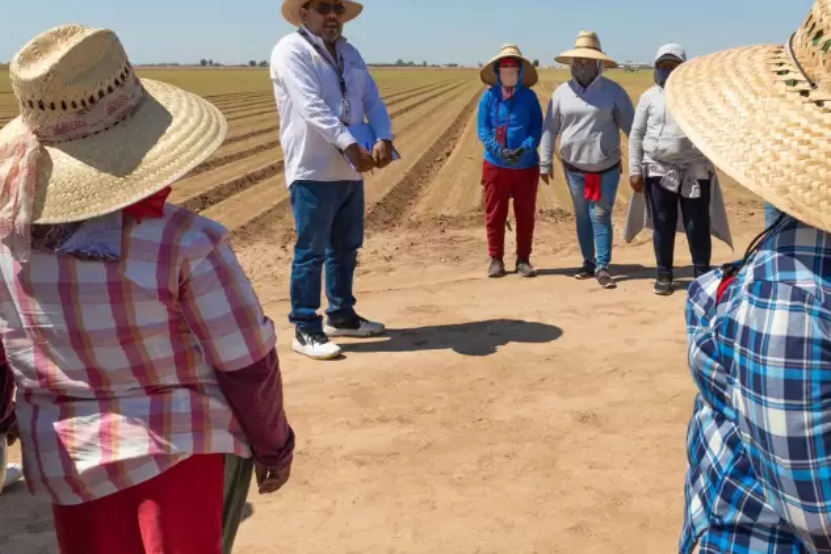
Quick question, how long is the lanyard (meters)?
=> 0.43 metres
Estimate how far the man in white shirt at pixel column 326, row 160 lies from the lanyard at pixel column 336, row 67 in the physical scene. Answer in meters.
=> 0.38 metres
